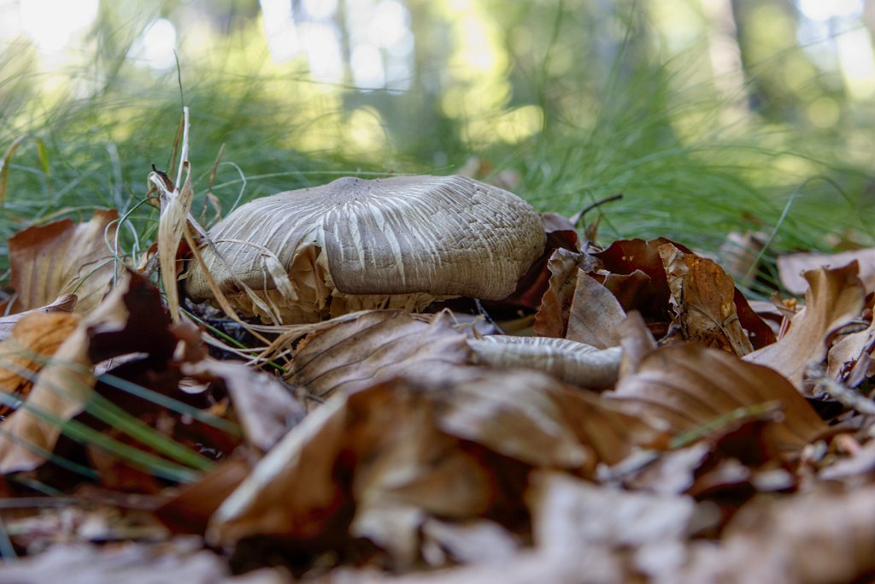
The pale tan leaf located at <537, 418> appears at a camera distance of 22.2 cm.
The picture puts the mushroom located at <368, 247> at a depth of 32.1 cm.
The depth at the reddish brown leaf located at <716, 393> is 25.4 cm.
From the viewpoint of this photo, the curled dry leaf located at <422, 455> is 22.2 cm away.
